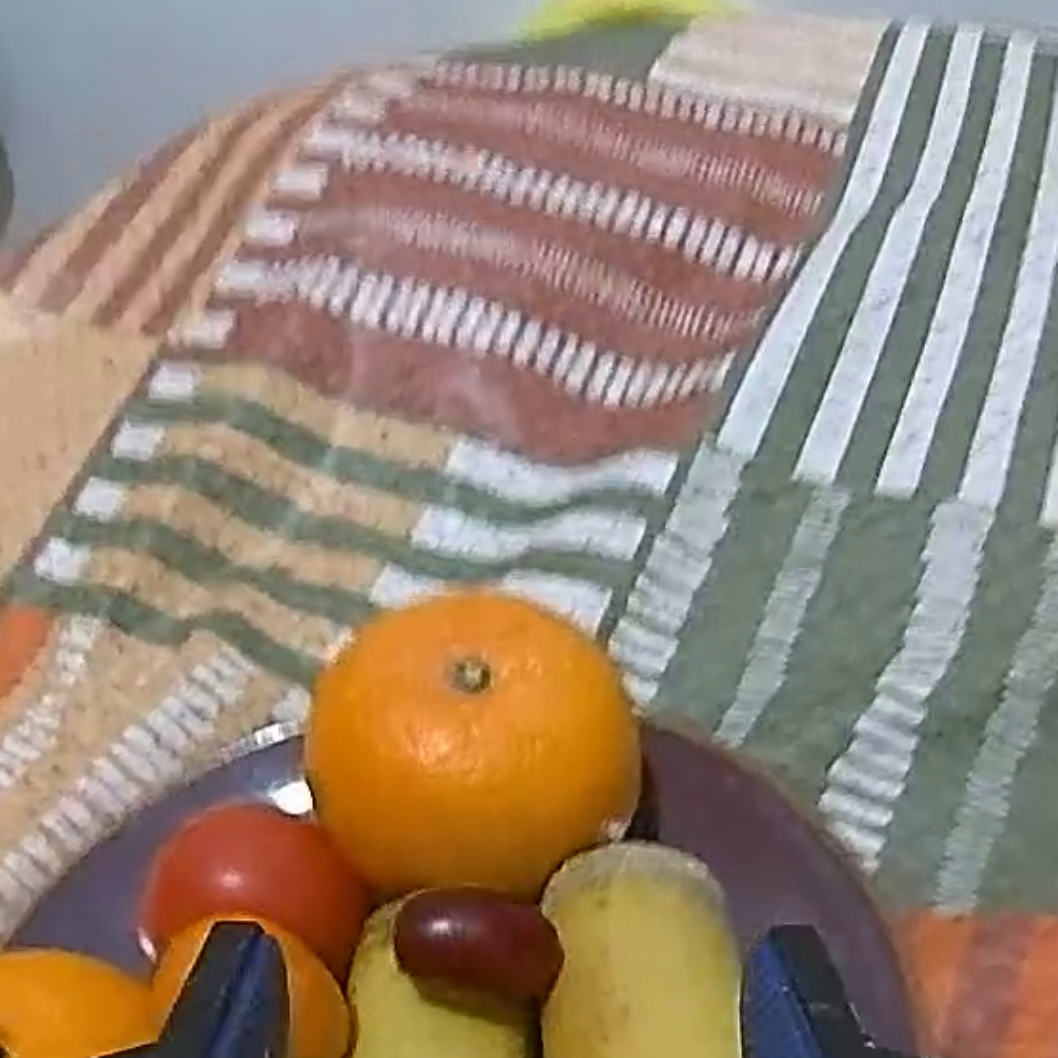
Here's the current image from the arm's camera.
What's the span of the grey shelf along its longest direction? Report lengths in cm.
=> There isn't a grey shelf in this view.
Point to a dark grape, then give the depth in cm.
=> (481, 944), 18.5 cm
